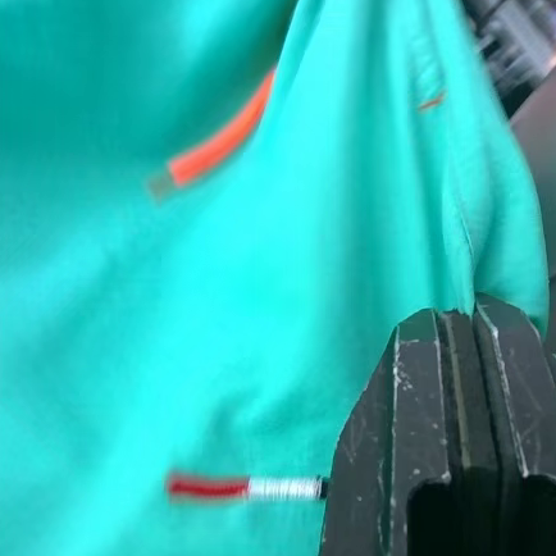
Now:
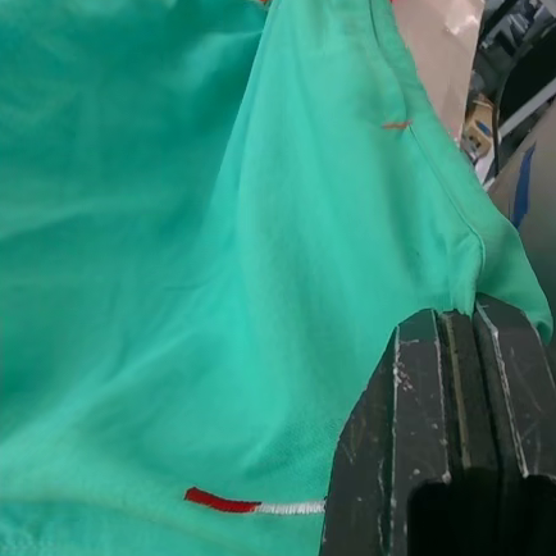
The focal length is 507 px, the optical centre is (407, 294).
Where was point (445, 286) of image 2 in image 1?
moved
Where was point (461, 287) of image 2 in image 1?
moved
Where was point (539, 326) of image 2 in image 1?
on the gripper
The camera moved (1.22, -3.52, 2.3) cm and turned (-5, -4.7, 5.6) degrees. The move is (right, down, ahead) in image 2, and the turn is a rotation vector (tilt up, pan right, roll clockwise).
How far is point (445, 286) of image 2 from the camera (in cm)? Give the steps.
In image 1: it moved, so can't triangulate
Depth ~ 9.9 cm
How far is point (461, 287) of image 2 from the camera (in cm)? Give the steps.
In image 1: it moved, so can't triangulate
Depth ~ 9.3 cm
